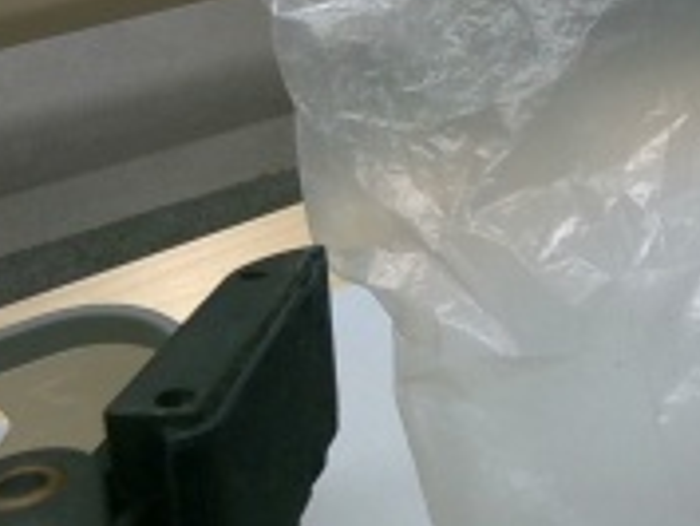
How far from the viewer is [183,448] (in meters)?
0.072

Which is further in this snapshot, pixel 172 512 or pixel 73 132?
pixel 73 132

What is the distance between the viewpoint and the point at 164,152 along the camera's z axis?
1.850 meters

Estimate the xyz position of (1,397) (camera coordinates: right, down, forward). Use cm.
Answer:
(-9.3, 3.7, 26.0)

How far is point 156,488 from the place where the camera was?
75mm

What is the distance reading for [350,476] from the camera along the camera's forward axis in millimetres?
302

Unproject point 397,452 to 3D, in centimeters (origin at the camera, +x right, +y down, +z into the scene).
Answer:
(1.8, 6.6, 30.5)

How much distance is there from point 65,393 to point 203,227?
54.35 inches

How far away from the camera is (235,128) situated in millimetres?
1887

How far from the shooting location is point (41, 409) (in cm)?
26.5

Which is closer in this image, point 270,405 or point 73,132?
point 270,405

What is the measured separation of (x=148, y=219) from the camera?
167.8cm

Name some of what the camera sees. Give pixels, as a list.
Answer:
- crinkled bag (678, 168)

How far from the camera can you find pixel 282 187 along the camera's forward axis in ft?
5.545

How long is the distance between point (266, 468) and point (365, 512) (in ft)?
0.705

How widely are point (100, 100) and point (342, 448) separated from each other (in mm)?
1868

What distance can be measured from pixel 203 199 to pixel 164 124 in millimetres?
317

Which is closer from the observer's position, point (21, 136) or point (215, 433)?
point (215, 433)
